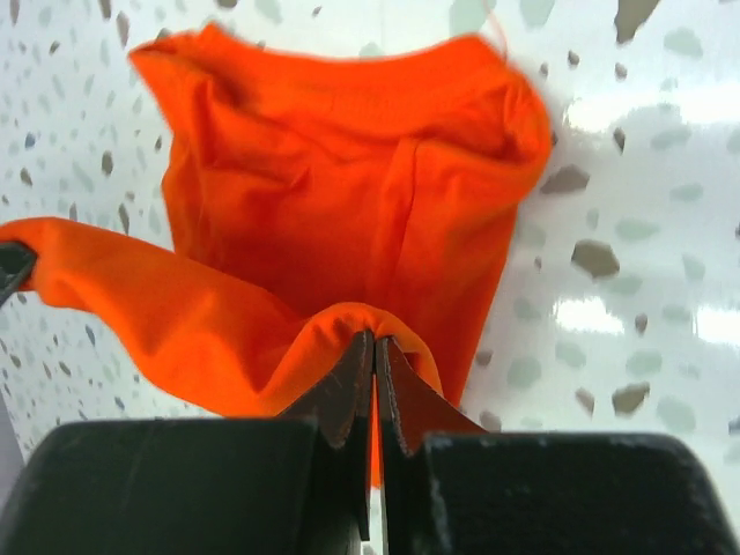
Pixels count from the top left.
So how far away from us is the spot at (272, 285) in this picture? A rough figure will do. -> From the viewpoint of this photo, the spot at (272, 285) is 279 millimetres away.
Camera-to-spot at (686, 283) range? A rough figure will do. -> From the lens, the spot at (686, 283) is about 193 millimetres away.
The spot at (642, 251) — depth? A rough figure will do. -> The spot at (642, 251) has a depth from the camera of 197 millimetres.
Along the optical axis, what's the offset from the spot at (482, 374) to the spot at (15, 406)? A rough figure will do. -> The spot at (15, 406) sits deeper in the scene than the spot at (482, 374), by 333 millimetres.
